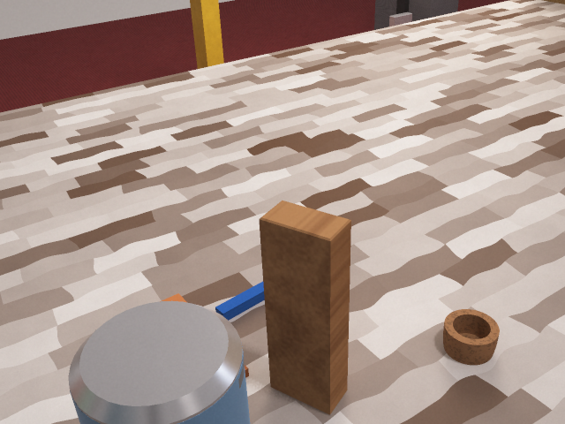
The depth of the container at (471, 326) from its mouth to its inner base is 1.5 centimetres.
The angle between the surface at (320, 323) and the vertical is 0 degrees.
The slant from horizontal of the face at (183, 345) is 0 degrees.
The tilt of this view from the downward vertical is 59 degrees.
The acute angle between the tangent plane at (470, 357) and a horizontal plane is 85 degrees.
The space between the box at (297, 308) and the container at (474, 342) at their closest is 6.7 centimetres.
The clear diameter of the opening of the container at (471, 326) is 2.2 centimetres.
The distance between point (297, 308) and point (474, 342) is 11.6 centimetres.
